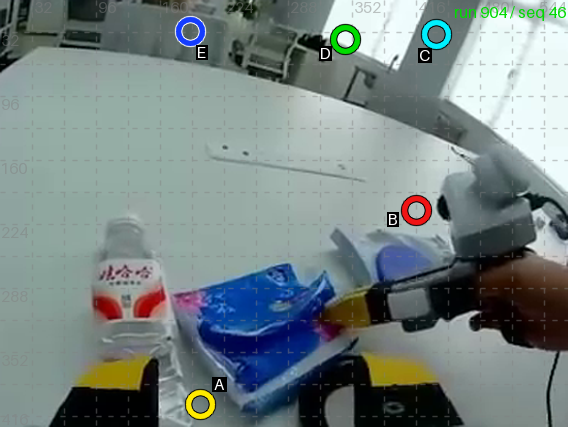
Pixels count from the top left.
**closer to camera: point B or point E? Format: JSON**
{"value": "point B"}

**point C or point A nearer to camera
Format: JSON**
{"value": "point A"}

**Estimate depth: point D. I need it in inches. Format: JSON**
{"value_in": 150.3}

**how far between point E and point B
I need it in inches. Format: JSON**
{"value_in": 35.5}

